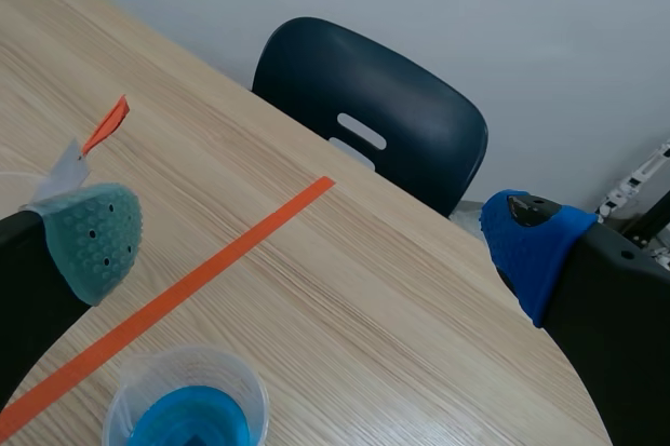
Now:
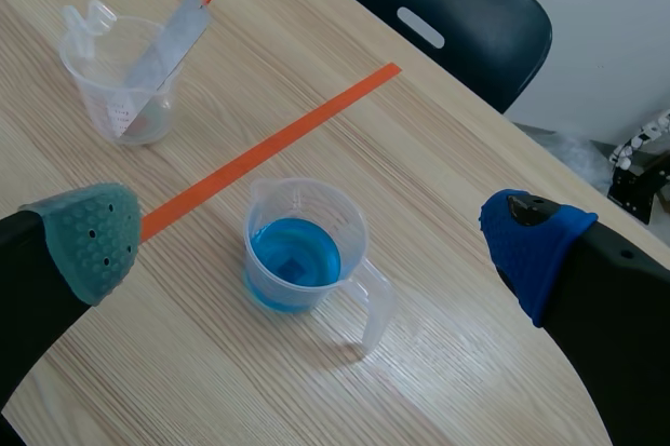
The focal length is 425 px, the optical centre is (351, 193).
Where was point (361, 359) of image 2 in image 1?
out of view
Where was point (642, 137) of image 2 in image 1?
[609, 205]
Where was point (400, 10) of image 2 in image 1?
[339, 116]
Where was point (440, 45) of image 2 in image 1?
[382, 147]
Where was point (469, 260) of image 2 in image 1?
[417, 402]
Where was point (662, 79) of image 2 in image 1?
[616, 148]
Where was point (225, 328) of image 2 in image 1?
out of view
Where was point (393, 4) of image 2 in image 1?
[332, 111]
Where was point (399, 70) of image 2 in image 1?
[332, 183]
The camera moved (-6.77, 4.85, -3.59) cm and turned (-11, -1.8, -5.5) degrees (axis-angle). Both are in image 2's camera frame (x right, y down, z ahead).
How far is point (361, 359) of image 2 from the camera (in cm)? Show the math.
Same point in image 1: out of view, so can't triangulate
Estimated depth ≈ 36.2 cm
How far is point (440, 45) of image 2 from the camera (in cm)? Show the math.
Same point in image 1: (382, 147)
Lens distortion: small
Without the rotation = (382, 147) rotated by (11, 1.8, 5.5) degrees = (405, 66)
Parallax in x = 405 - 440 = -35 px
Pixels from centre = 405 - 351 = 54 px
Depth = (focal length × move right - pixels from centre × move ahead) / parallax = (425 × (-6.77) - 54 × (-3.59)) / (-35) = (-2877.25 - (-193.86)) / (-35) = -2683.39 / (-35) = 76.7 cm
